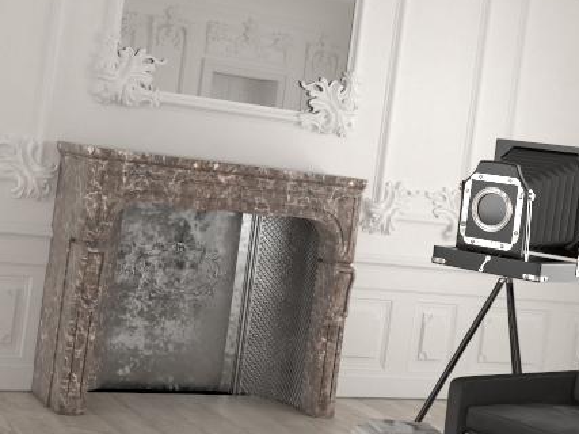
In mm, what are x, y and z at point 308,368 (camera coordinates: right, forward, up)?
(98, 6306, -780)

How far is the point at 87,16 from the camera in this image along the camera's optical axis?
5892 millimetres

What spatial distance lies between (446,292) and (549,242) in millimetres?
1905

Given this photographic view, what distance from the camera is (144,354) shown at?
20.9 feet

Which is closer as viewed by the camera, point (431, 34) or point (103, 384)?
point (103, 384)

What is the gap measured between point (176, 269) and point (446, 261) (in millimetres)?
1737

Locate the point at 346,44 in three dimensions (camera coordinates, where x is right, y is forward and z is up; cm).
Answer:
(32, 660, 96)

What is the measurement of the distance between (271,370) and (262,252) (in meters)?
0.63

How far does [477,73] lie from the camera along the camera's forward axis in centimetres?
702

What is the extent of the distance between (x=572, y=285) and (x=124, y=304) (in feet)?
9.51

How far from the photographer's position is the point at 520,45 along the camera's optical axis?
7.14 m

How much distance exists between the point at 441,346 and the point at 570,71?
1.87 meters

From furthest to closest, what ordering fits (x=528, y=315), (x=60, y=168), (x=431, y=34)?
(x=528, y=315)
(x=431, y=34)
(x=60, y=168)

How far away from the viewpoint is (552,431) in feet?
13.7

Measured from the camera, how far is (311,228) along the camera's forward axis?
21.0 ft

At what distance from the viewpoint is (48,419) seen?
18.0 ft

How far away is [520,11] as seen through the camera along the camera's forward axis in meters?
7.13

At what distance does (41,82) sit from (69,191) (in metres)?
0.57

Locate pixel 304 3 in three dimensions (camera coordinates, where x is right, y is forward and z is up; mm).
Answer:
(81, 6451, 1161)

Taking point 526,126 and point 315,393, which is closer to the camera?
point 315,393

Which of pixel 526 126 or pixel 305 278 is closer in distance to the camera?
pixel 305 278

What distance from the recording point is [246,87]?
20.8 feet

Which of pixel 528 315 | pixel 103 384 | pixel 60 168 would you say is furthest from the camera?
pixel 528 315
